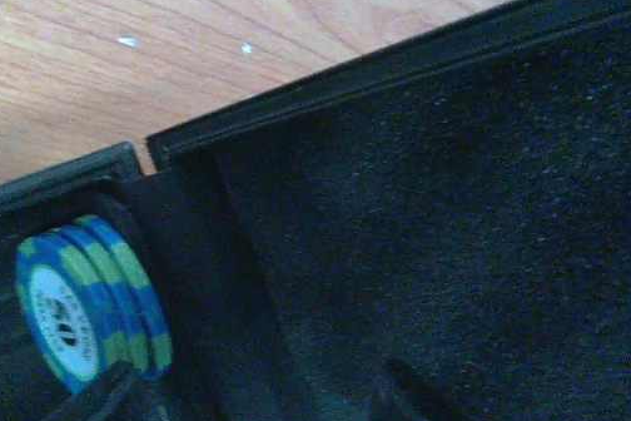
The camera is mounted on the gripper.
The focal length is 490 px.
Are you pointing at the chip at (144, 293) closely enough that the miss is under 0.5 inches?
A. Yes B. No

B

